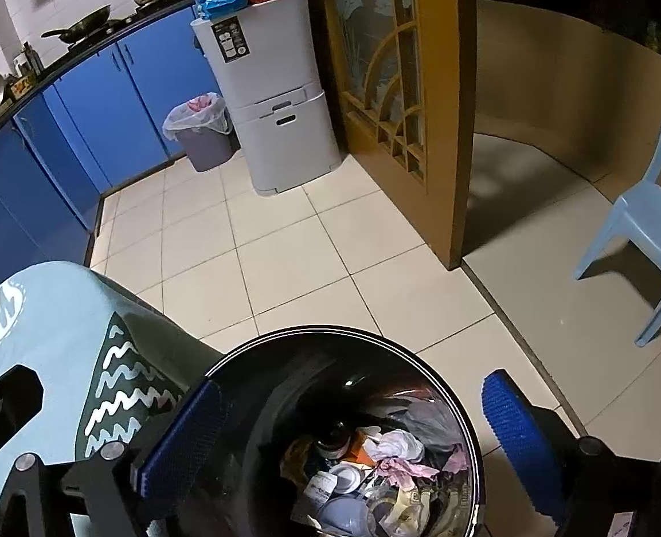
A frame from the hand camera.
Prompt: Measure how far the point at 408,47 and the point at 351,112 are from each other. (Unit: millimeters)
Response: about 524 mm

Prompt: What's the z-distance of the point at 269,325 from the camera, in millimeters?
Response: about 932 mm

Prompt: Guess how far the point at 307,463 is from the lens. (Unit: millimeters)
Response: about 361 mm

